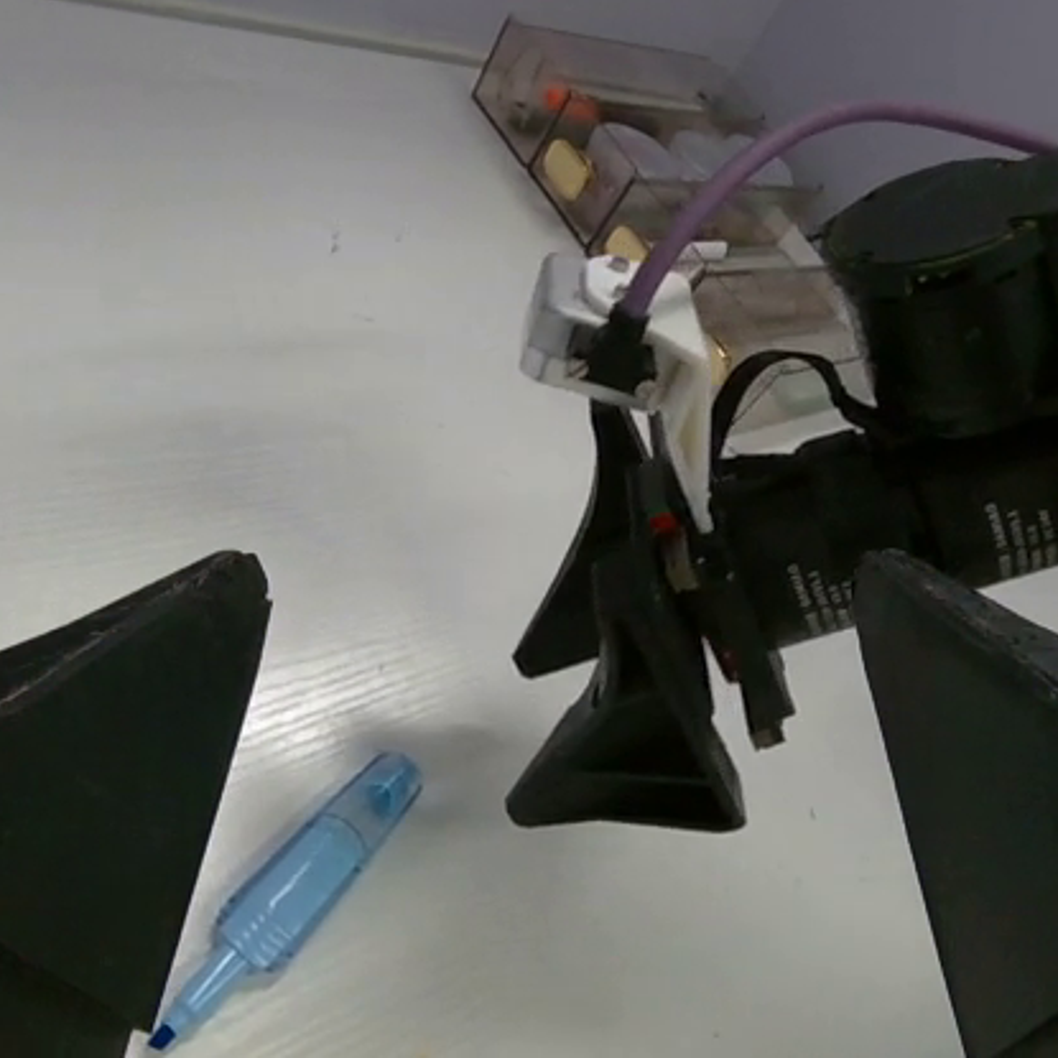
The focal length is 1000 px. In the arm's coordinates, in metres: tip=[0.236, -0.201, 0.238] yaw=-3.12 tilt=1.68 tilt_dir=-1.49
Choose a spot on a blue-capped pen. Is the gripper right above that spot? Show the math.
Blue-capped pen: at (268, 919)
Where the gripper would land: (204, 1007)
Gap right in the image ≈ 0.012 m
Gap up in the image ≈ 0.026 m
Image right, in the arm's axes = (cos(yaw), sin(yaw)) = (cos(-3.12), sin(-3.12)) = (-1.000, -0.022)
Image up, in the arm's axes = (-sin(yaw), cos(yaw)) = (0.022, -1.000)
Move = gap right × image right + gap up × image up = 0.012 × (-1.000, -0.022) + 0.026 × (0.022, -1.000) = (-0.011, -0.026) m
Goal = tip + move = (0.236, -0.201) + (-0.011, -0.026) = (0.225, -0.227) m
Distance to move = √((-0.011)² + (-0.026)²) = 0.028 m
Lined up (within 0.02 m)? 0.028 ≥ 0.02, so no
